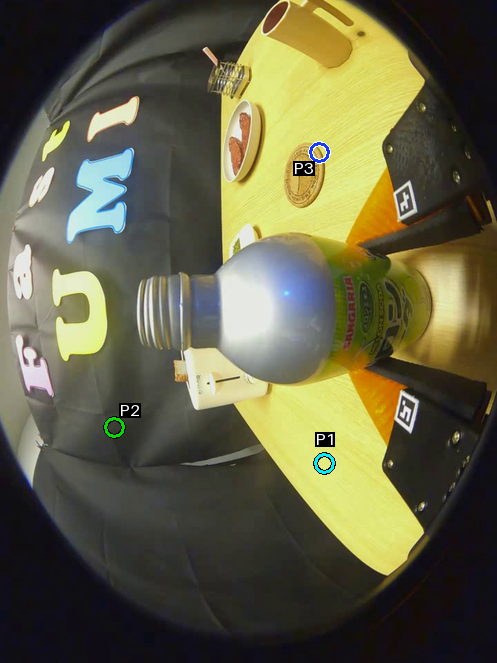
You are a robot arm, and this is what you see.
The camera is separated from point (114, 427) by 23.8 inches.
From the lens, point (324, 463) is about 9.8 inches away.
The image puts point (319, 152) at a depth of 7.0 inches.
